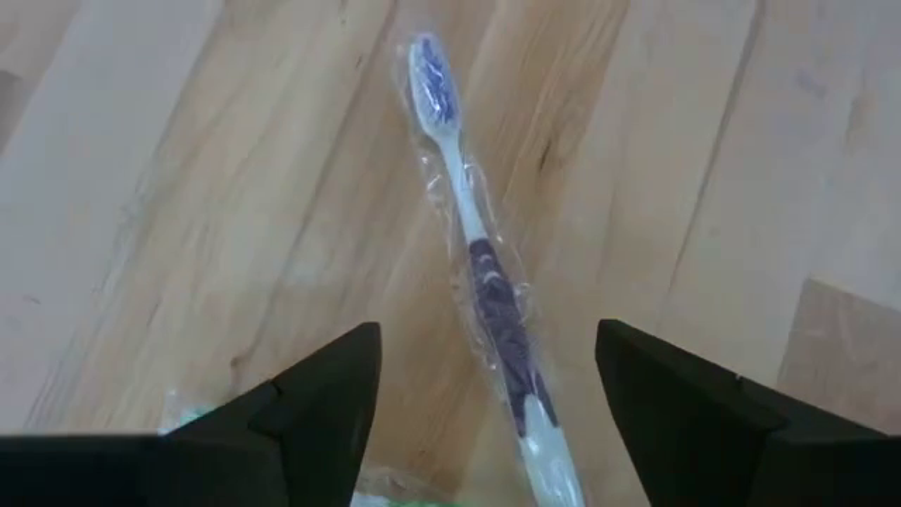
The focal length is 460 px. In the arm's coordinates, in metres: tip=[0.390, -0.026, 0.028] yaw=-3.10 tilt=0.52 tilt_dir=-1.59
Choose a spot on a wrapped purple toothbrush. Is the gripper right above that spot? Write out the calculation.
Wrapped purple toothbrush: pixel (479, 254)
Spot straight below the gripper: (481, 336)
Offset right in the picture ≈ -0.001 m
Offset up in the picture ≈ 0.027 m
Picture right, in the arm's axes = (cos(yaw), sin(yaw)) = (cos(-3.10), sin(-3.10)) = (-0.999, -0.042)
Picture up, in the arm's axes = (-sin(yaw), cos(yaw)) = (0.042, -0.999)
Move = offset right · picture right + offset up · picture up = -0.001 · (-0.999, -0.042) + 0.027 · (0.042, -0.999) = (0.002, -0.027) m
New position = tip + move = (0.390, -0.026) + (0.002, -0.027) = (0.392, -0.053) m
Distance to move = √(0.002² + (-0.027)²) = 0.027 m
Lined up (within 0.02 m)? 0.027 ≥ 0.02, so no
